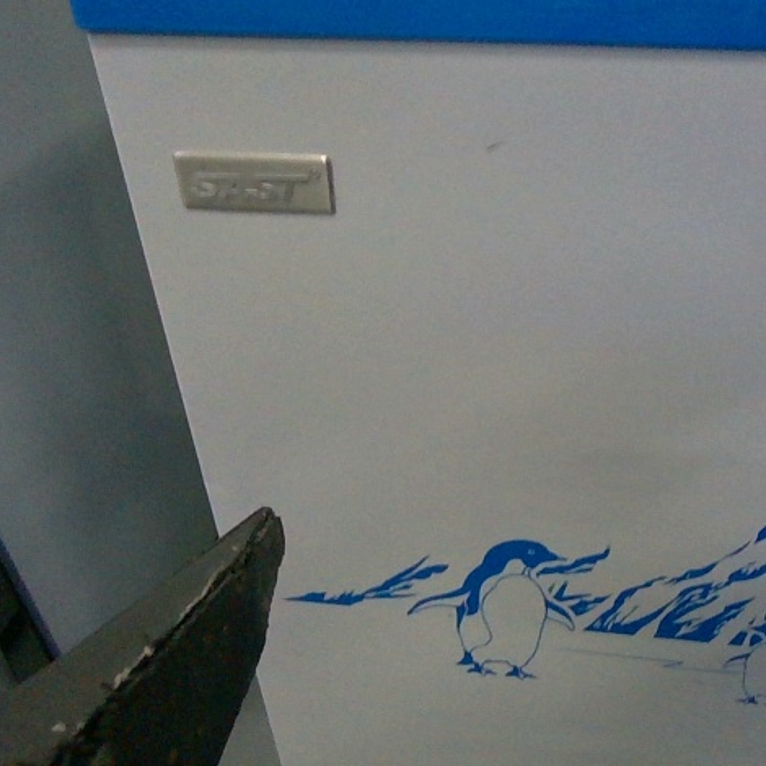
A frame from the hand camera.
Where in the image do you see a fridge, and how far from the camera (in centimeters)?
(533, 359), 31.2 cm
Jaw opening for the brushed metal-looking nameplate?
2.4 cm
